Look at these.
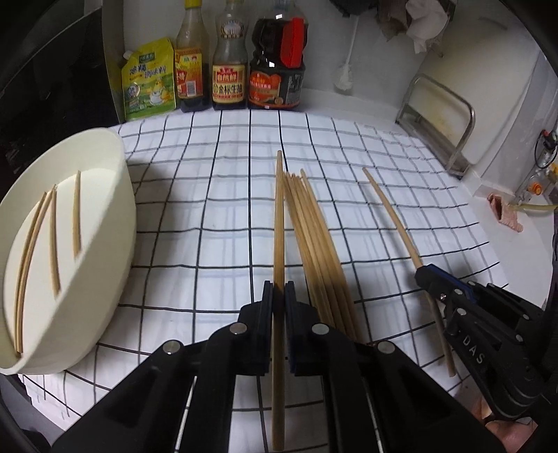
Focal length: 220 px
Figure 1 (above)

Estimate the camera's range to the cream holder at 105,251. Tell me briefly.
About 104 millimetres from the camera.
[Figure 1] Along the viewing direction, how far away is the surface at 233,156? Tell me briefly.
It's roughly 267 millimetres from the lens.
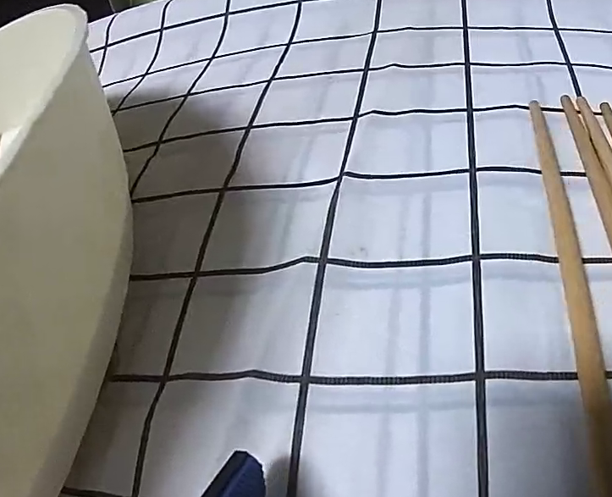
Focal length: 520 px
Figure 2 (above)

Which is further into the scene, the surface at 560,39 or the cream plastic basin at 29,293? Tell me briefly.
The more distant is the surface at 560,39.
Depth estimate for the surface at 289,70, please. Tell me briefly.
It's 253 millimetres away.
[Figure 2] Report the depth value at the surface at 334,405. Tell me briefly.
The camera is 131 millimetres from the surface at 334,405.
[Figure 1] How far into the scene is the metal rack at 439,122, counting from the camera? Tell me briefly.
It's 314 millimetres away.
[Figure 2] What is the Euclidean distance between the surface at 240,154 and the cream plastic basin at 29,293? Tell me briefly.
roughly 122 millimetres
